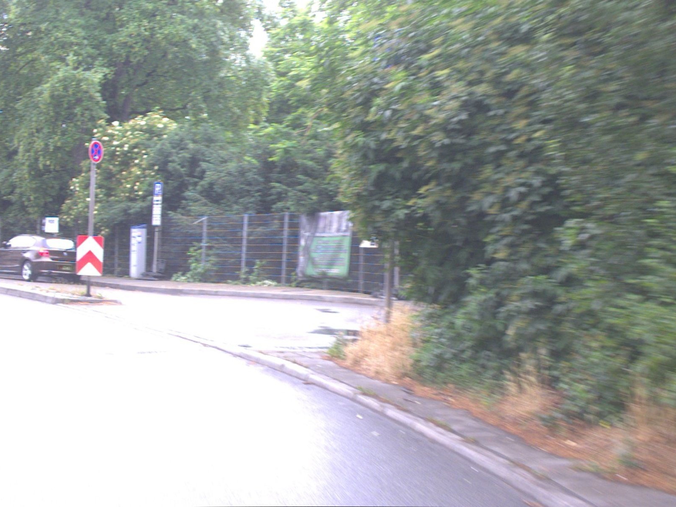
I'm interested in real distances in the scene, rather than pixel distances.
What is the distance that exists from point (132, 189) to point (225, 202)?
3.99 meters

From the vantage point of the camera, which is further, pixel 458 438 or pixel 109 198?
pixel 109 198

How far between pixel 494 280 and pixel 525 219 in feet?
2.03

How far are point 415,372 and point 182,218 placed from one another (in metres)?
32.7

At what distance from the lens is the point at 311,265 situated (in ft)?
140

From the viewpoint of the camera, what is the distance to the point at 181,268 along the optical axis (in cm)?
4563

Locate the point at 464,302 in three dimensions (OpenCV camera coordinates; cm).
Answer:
(121, 47, 1392)

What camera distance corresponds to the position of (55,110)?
48155mm

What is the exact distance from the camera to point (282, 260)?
134 ft

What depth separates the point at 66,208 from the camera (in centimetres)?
5106

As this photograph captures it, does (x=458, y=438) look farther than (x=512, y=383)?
No

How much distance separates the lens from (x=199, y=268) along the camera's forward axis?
4472 centimetres

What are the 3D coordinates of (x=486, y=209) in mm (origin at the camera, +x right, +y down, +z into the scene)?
(1200, -352, 11734)

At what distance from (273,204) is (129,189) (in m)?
7.66

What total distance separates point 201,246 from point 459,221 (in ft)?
107

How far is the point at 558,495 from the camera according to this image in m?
7.98

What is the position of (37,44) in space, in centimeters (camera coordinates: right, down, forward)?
(-1098, -761, 5275)

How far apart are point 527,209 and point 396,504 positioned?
14.0 ft

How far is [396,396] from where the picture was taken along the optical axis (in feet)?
40.8

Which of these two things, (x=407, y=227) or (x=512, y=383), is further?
(x=407, y=227)

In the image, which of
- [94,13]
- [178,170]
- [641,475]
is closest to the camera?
[641,475]

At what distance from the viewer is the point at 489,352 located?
485 inches

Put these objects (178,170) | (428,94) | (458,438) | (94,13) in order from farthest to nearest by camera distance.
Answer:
(94,13) → (178,170) → (428,94) → (458,438)
